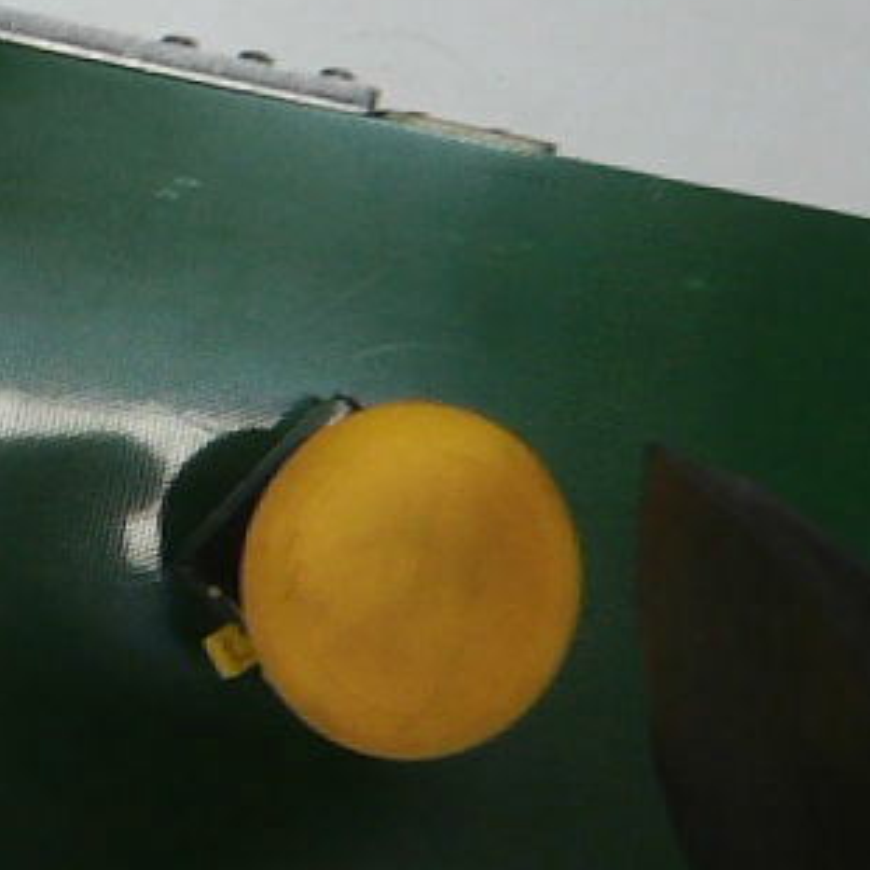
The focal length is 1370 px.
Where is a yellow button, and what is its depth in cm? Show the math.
Position in the image: (409, 577)
Edges: (411, 404), (411, 759)
Size in the image = 759 − 404 = 355 px
Actual size ≈ 4.2 cm
Distance from the camera = focal length × actual size / size in the image = 1370 × 4.2 / 355 = 16.2 cm
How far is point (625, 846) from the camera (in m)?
0.22
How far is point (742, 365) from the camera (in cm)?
23.6
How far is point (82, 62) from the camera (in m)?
0.22
